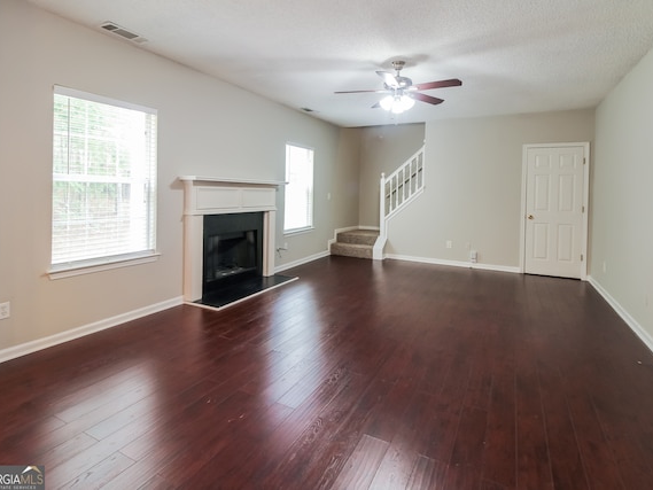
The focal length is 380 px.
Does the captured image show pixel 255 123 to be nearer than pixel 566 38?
No

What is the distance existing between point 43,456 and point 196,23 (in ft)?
10.2

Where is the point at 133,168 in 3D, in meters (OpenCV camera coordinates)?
(-1.88, -0.75, 3.76)

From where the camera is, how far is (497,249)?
6352mm

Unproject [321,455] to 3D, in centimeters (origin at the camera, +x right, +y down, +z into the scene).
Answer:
(-2, 101, 183)

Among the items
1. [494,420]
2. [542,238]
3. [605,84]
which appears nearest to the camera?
[494,420]

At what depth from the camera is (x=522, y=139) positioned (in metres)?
6.01

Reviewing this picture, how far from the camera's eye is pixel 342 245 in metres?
7.51

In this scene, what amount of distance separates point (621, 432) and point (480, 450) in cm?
83

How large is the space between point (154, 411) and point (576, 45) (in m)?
4.35

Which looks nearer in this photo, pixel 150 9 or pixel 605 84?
pixel 150 9

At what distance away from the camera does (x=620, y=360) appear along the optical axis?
289 centimetres

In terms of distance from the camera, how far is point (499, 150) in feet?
20.3

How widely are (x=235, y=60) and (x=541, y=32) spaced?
286cm

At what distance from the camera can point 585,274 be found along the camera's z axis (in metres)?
5.66

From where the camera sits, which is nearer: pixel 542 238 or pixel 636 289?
pixel 636 289

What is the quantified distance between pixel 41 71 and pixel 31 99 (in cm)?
24

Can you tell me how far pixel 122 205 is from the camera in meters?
3.70

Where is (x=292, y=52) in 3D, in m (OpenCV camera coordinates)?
(-0.33, -1.86, 3.67)

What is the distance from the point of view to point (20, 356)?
292 centimetres

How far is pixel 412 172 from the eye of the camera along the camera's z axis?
300 inches

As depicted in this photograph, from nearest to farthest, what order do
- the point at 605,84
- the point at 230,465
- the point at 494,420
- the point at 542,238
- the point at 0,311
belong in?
1. the point at 230,465
2. the point at 494,420
3. the point at 0,311
4. the point at 605,84
5. the point at 542,238

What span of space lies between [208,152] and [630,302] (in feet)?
15.9
